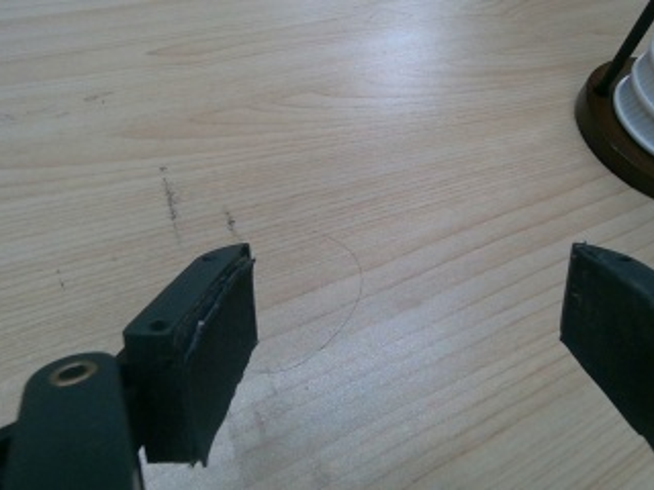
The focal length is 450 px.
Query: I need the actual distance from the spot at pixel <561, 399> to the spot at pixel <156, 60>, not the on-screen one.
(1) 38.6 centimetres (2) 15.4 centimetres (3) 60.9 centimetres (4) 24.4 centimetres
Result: 4
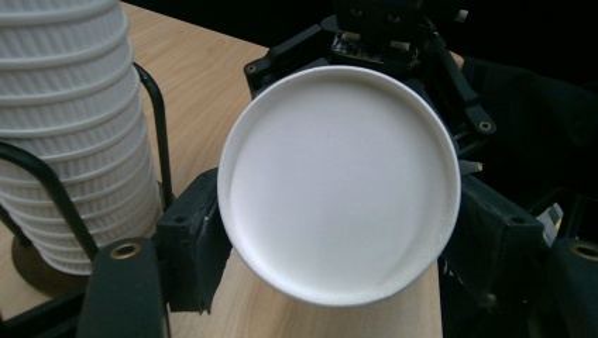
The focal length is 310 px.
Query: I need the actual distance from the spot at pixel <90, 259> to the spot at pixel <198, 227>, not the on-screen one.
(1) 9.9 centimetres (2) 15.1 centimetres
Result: 2
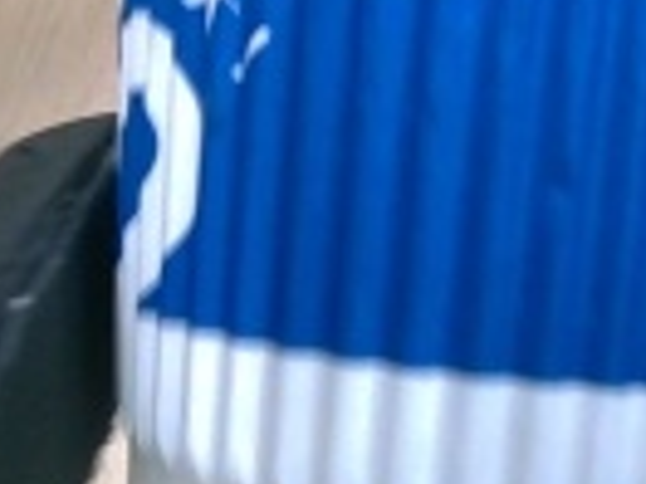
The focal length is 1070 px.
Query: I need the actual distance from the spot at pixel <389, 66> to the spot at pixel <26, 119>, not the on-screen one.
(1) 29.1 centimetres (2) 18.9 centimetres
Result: 2
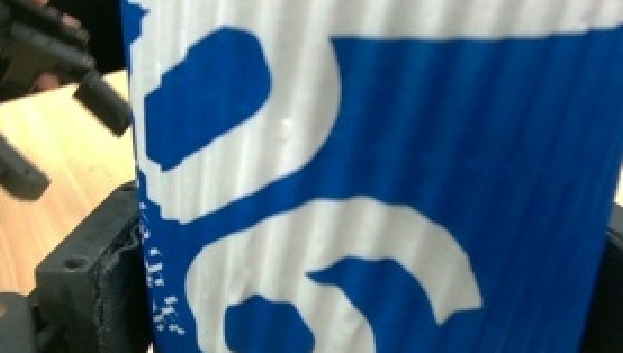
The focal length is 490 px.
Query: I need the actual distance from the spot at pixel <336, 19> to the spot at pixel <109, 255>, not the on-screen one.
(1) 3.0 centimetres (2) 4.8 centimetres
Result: 2
